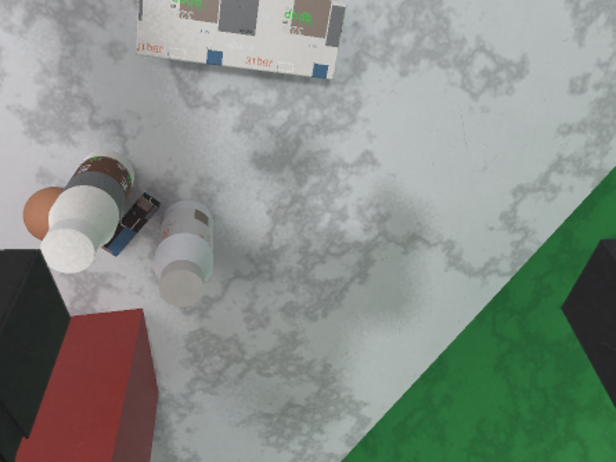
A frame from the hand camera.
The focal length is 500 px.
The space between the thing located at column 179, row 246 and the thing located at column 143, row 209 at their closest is 0.008 m.
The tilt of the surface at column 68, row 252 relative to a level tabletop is 0°.
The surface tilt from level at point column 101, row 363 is 90°.
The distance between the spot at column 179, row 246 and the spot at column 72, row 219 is 0.080 m.
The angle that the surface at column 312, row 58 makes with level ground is 0°.
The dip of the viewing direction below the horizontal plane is 60°.
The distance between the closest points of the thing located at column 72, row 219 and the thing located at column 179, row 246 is 0.034 m.
